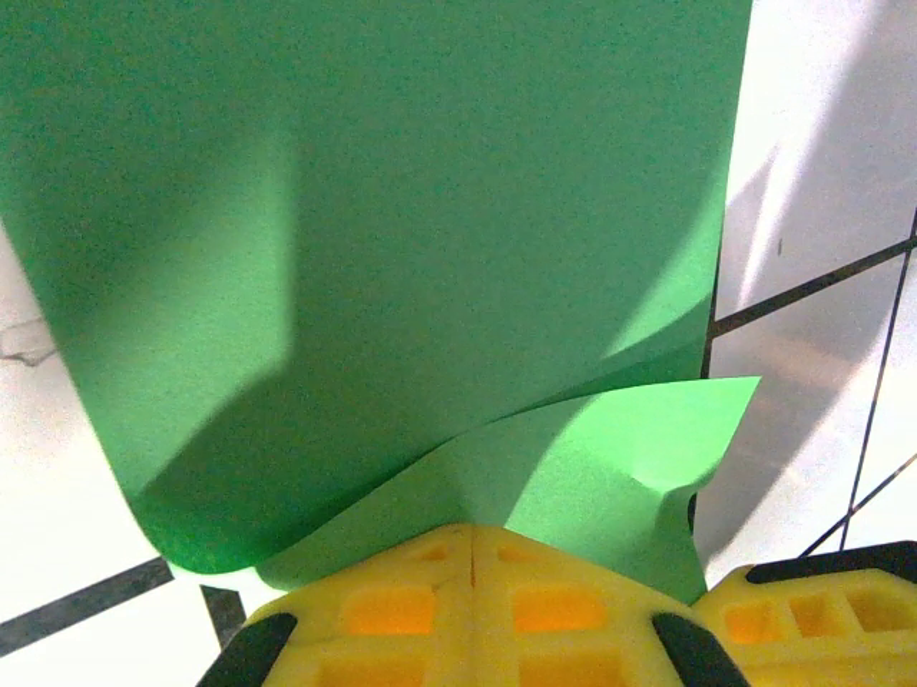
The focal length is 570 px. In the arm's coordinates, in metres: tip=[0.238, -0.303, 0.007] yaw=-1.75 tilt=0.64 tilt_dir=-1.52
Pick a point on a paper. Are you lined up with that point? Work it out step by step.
Paper: pixel (387, 244)
Where the gripper would land, going straight down: (462, 551)
Offset right in the picture ~ -0.012 m
Offset up in the picture ~ 0.053 m
Picture right, in the arm's axes = (cos(yaw), sin(yaw)) = (cos(-1.75), sin(-1.75)) = (-0.178, -0.984)
Picture up, in the arm's axes = (-sin(yaw), cos(yaw)) = (0.984, -0.178)
Move = offset right * picture right + offset up * picture up = -0.012 * (-0.178, -0.984) + 0.053 * (0.984, -0.178) = (0.054, 0.002) m
Goal = tip + move = (0.238, -0.303) + (0.054, 0.002) = (0.292, -0.301) m
Distance to move = sqrt(0.054**2 + 0.002**2) = 0.054 m
Lined up (within 0.02 m)? 0.054 >= 0.02, so no
